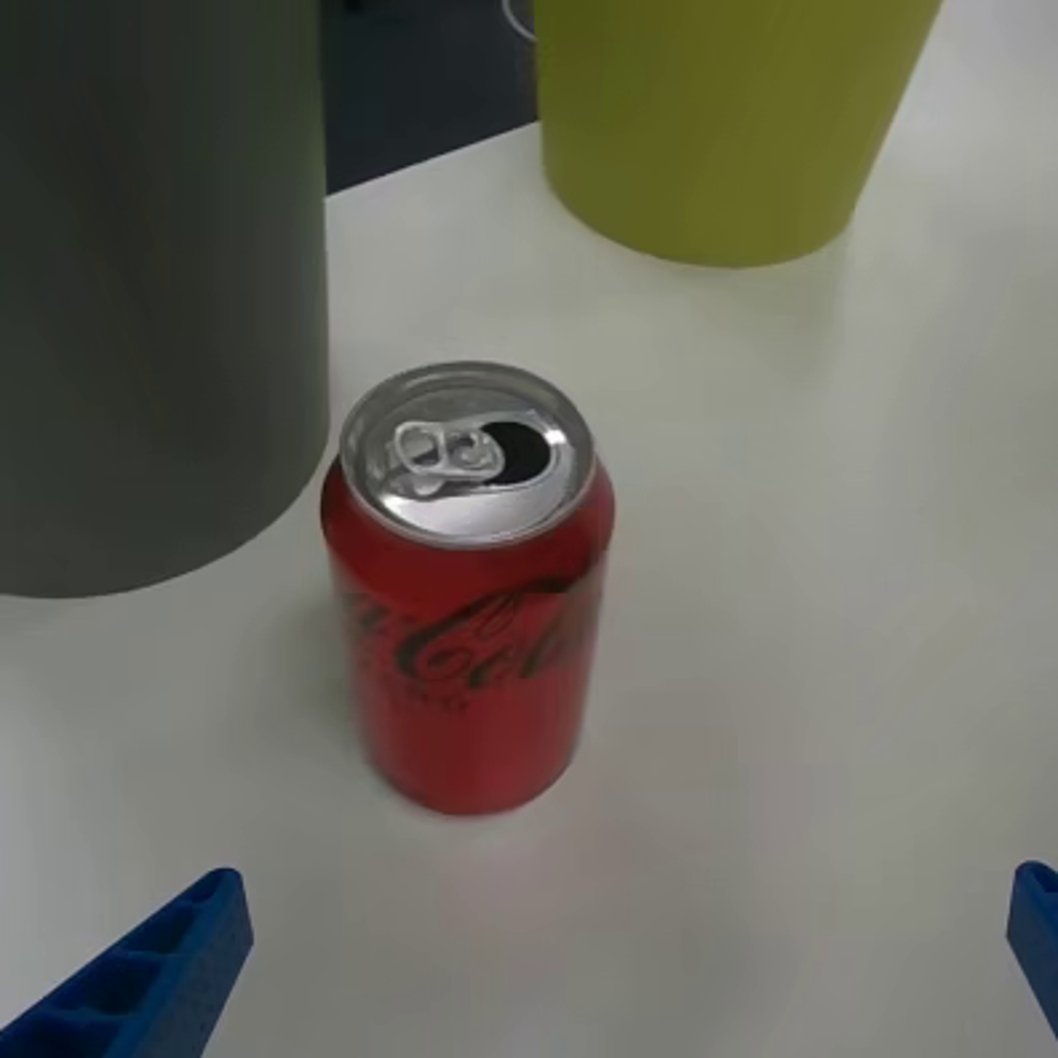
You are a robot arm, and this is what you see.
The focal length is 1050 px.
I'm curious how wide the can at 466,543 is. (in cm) 5.7
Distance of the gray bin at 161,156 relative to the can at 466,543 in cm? 12.3
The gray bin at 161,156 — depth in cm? 24.2
